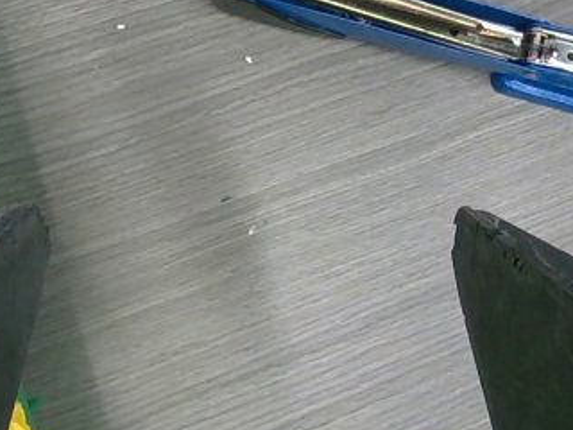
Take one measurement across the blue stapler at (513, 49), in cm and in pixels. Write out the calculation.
Actual size ≈ 3.5 cm
Edge pixels: (501, 91), (523, 15)
Size in the image = √((523 − 501)² + (91 − 15)²) = 79 px
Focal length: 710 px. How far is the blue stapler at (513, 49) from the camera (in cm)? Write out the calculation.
Distance = focal length × actual size ÷ size in the image = 710 × 3.5 ÷ 79 = 31.5 cm
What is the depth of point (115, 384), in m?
0.282
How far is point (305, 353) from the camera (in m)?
0.295
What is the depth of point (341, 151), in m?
0.305
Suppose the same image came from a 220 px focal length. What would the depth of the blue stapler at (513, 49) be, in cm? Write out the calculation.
Distance = focal length × actual size ÷ size in the image = 220 × 3.5 ÷ 79 = 9.7 cm
